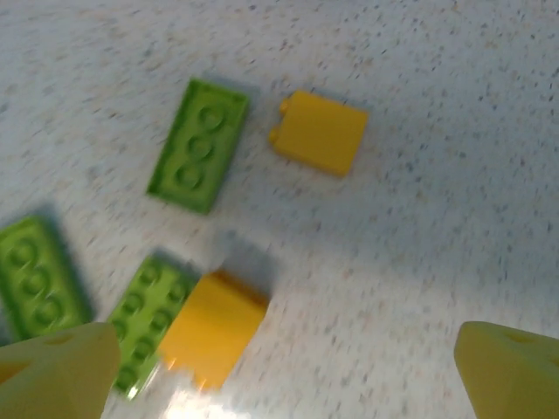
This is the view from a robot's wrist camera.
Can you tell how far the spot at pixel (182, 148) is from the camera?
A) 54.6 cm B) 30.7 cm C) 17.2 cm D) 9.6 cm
C
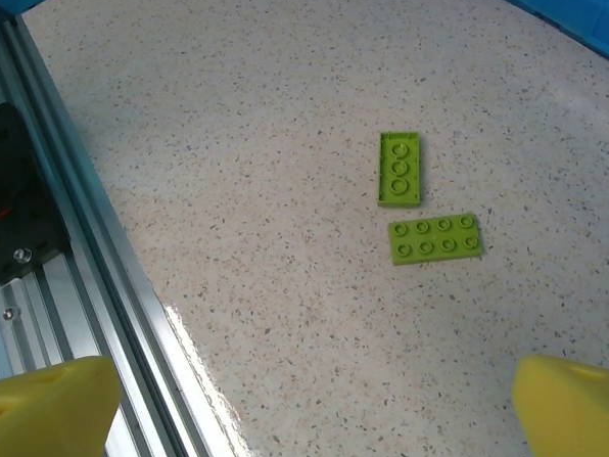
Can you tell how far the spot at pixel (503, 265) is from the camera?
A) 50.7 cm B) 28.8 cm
B
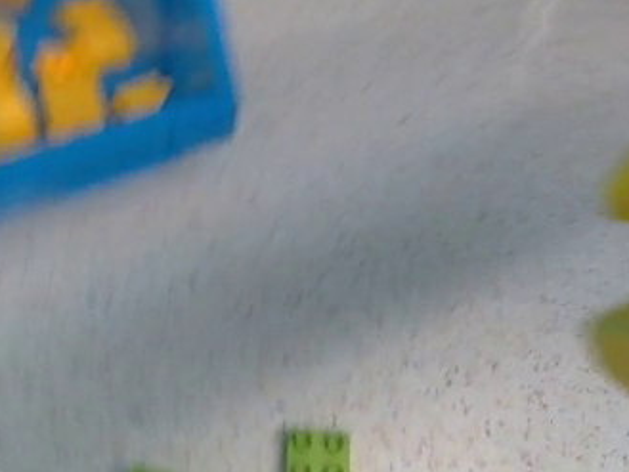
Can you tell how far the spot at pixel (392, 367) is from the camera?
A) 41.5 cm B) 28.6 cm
A
